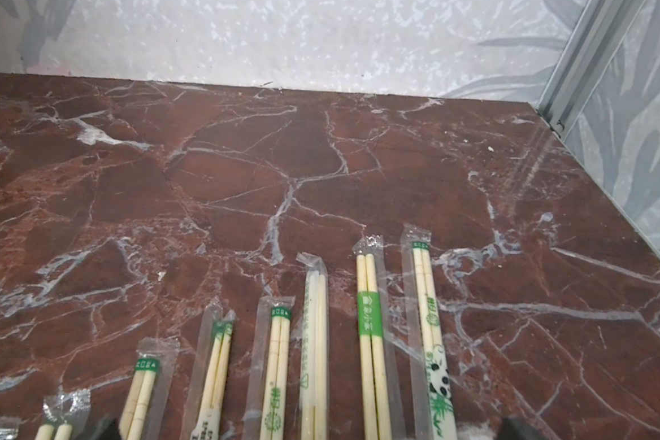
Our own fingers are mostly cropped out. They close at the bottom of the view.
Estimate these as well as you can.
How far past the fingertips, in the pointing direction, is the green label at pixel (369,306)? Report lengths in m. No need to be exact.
roughly 0.11m
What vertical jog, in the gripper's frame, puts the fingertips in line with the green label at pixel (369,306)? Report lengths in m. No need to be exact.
down: 0.05m
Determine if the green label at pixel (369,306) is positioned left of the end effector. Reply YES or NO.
NO
